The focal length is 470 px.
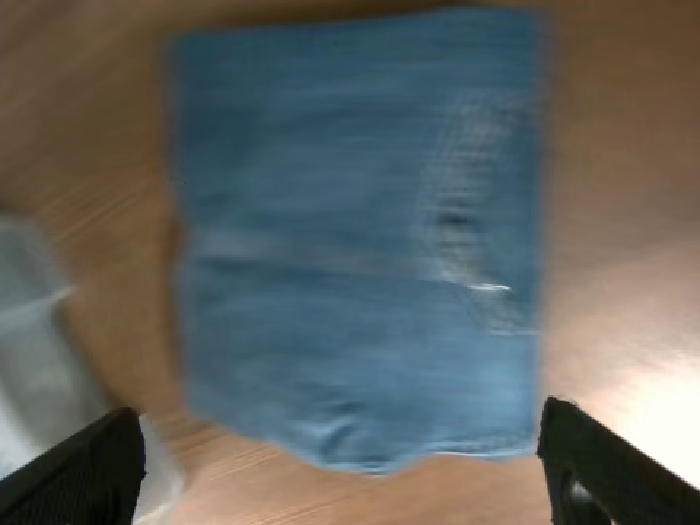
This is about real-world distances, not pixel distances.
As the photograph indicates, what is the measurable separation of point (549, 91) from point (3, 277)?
0.351 meters

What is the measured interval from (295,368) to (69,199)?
0.660 ft

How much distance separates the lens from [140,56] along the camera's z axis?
0.306 meters

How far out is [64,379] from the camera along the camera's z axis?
0.311m

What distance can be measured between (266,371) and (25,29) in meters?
0.292

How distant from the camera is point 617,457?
74 millimetres

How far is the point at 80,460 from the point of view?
7.1 centimetres

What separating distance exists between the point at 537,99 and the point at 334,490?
277 millimetres

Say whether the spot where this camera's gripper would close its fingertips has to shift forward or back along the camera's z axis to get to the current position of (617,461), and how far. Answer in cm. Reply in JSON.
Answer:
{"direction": "back", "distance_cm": 2.2}

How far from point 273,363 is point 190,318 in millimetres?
67

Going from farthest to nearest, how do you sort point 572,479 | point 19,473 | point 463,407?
point 463,407 > point 572,479 > point 19,473

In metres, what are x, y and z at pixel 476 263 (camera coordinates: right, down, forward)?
(0.075, 0.000, 0.288)

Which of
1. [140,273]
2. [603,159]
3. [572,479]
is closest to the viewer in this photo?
[572,479]

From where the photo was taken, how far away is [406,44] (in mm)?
274

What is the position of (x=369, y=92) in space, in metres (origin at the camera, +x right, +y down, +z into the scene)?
(0.011, -0.100, 0.278)

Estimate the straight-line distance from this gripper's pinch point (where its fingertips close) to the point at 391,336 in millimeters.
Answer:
206

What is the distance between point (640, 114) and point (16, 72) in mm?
405

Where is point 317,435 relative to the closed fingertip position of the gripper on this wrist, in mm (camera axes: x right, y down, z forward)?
(-16, 80, 217)

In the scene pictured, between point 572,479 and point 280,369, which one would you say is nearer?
point 572,479

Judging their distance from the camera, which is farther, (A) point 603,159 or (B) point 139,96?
(B) point 139,96

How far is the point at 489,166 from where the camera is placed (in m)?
0.279

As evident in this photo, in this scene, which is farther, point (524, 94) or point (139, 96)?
point (139, 96)

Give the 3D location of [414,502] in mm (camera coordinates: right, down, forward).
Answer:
(42, 157, 312)

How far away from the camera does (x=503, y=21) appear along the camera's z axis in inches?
10.65

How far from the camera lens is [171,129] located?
1.012ft

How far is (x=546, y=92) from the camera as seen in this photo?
273 millimetres

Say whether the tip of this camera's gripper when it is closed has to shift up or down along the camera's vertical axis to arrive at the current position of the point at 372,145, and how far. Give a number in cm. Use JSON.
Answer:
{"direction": "up", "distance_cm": 10.4}
